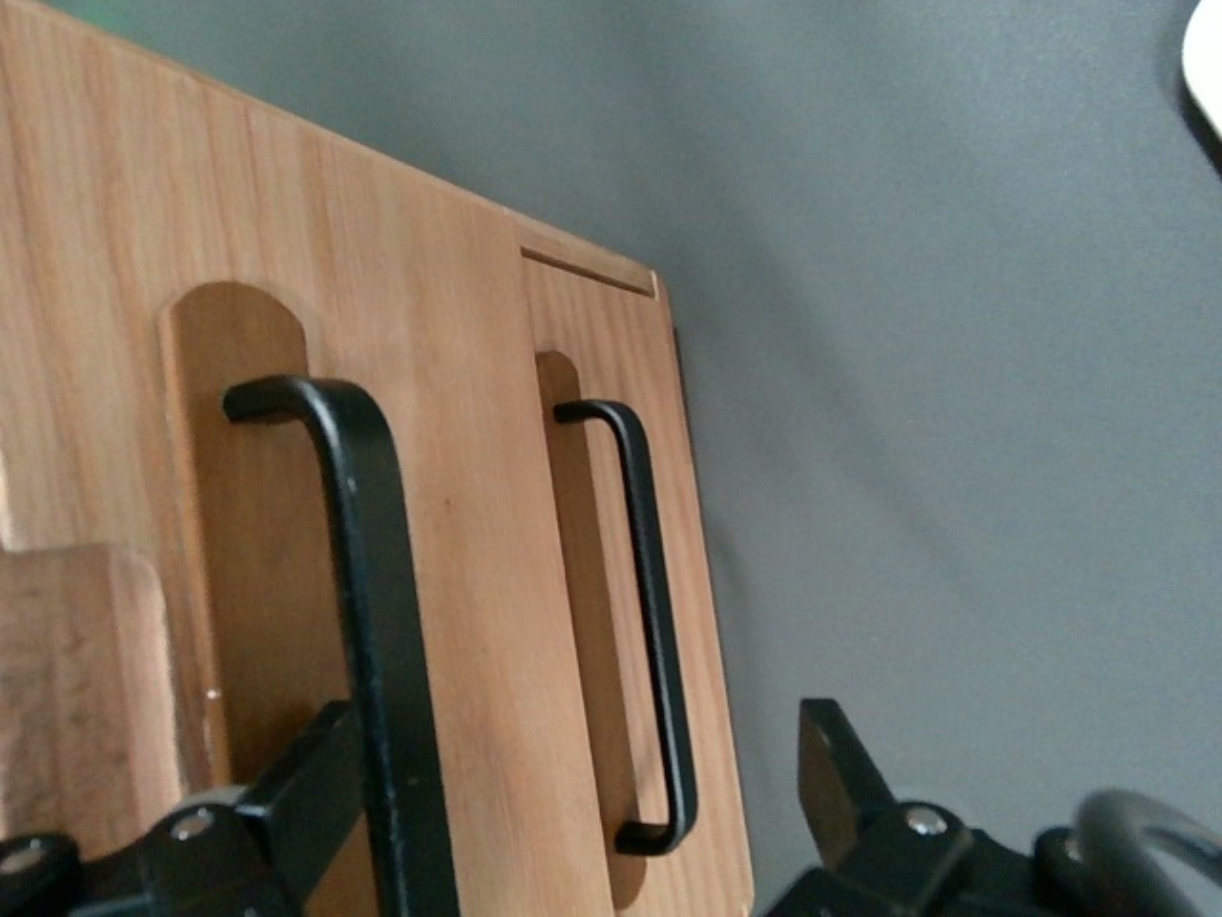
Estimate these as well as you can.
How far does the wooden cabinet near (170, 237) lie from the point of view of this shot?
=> about 15.7 centimetres
